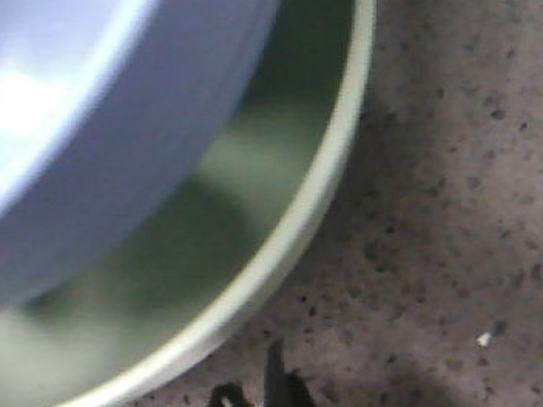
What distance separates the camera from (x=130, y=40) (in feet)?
0.24

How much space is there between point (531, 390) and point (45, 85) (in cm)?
11.4

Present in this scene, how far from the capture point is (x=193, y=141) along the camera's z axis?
0.324 feet

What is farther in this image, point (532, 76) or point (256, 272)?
point (532, 76)

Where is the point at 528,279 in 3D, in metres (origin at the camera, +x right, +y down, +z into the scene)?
(0.051, 0.015, 0.152)

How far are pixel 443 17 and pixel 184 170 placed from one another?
93mm

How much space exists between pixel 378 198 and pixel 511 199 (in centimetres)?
2.7

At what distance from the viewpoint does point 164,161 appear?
9.5cm

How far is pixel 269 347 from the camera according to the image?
15.9 cm

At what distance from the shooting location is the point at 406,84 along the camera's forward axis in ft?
0.56

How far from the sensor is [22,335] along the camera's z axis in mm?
156

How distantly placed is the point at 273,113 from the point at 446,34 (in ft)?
0.14

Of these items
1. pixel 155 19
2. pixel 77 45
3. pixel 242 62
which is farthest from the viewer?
pixel 77 45

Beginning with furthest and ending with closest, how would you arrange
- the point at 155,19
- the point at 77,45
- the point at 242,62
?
1. the point at 77,45
2. the point at 242,62
3. the point at 155,19

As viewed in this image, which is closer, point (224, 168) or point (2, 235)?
point (2, 235)

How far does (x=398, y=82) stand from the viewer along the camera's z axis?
0.17m

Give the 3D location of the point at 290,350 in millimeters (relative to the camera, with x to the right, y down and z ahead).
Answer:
(4, 31, 158)

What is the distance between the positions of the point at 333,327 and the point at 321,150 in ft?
0.21

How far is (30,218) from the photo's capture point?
79 millimetres

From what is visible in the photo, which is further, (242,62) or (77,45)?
(77,45)

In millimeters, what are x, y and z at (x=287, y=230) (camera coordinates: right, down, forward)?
(2, 4, 102)

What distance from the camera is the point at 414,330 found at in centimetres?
15.3

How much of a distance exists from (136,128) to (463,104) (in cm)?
10.1
